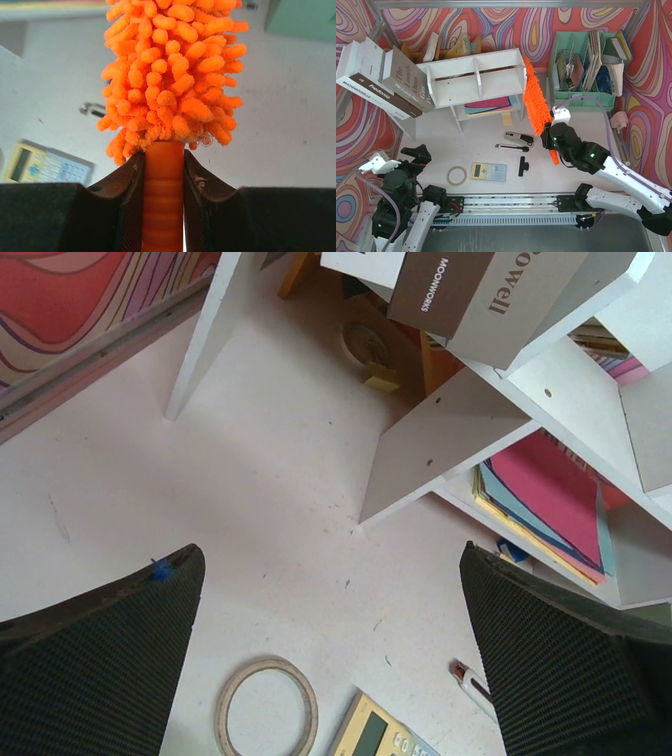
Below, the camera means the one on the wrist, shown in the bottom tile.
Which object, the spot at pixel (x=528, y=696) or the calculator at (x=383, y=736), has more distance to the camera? In terms of distance to the camera, between the spot at pixel (x=528, y=696) and the calculator at (x=383, y=736) the larger belongs to the calculator at (x=383, y=736).
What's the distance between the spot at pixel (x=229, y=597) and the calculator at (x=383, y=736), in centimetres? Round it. Between the spot at pixel (x=229, y=597) and the calculator at (x=383, y=736), the distance is 20 cm.
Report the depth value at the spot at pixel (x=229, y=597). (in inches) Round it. From where the picture was taken, the spot at pixel (x=229, y=597) is about 15 in away.
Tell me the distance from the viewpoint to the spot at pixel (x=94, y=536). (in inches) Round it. The estimated depth of the spot at pixel (x=94, y=536) from the camera is 13 in.
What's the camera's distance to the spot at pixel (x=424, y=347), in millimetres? The spot at pixel (x=424, y=347) sits 559 mm from the camera.
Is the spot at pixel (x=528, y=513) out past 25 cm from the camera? yep
